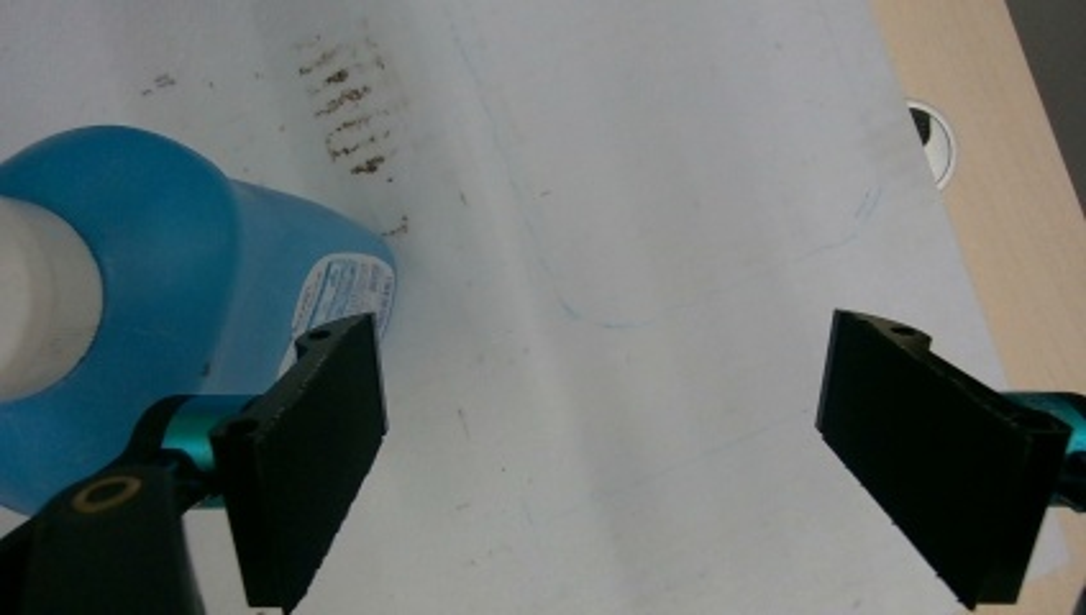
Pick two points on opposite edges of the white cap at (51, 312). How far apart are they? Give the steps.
Physical span ≈ 2.7 cm
Opposite edges: (51, 213), (51, 383)
Apparent span = 383 - 213 = 170 px
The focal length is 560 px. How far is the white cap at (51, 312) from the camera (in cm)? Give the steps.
Distance = focal length * physical span / apparent span = 560 * 2.7 / 170 = 8.9 cm
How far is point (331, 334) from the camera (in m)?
0.09
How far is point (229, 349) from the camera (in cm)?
11.6
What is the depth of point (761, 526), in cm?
27.7
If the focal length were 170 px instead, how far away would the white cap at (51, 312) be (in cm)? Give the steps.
Distance = focal length * physical span / apparent span = 170 * 2.7 / 170 = 2.7 cm
